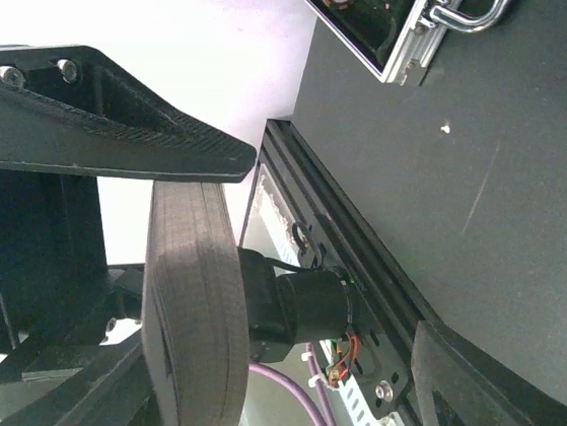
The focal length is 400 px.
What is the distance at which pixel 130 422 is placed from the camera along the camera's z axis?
75mm

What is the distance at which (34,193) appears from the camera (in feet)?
0.424

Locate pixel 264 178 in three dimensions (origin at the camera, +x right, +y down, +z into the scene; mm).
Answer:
(-29, -53, 601)

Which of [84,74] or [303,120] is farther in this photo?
[303,120]

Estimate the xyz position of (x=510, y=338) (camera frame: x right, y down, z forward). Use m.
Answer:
(0.130, 0.072, 0.227)

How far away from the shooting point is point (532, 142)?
0.698 feet

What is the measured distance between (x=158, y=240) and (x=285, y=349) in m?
0.277

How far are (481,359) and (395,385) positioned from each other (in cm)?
26.4

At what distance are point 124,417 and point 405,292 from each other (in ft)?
0.903

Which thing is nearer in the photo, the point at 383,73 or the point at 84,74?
the point at 84,74

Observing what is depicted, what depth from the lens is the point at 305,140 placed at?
0.475 m

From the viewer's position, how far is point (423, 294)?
0.966 feet

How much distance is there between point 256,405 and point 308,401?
0.425 meters

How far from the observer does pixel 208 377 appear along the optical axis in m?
0.074

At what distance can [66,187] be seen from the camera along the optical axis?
0.138m

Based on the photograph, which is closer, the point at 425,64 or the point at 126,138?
the point at 126,138

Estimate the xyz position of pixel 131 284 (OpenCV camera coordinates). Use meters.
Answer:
(-0.063, 0.029, 0.164)

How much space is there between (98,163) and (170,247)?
0.036 metres

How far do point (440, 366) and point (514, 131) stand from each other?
7.53 inches

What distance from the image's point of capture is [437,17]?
0.786ft

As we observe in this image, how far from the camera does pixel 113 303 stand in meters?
0.159

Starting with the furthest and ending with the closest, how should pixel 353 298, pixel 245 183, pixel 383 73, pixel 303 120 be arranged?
1. pixel 245 183
2. pixel 303 120
3. pixel 353 298
4. pixel 383 73

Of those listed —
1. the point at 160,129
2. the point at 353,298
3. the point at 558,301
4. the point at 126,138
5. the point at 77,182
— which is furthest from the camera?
the point at 353,298
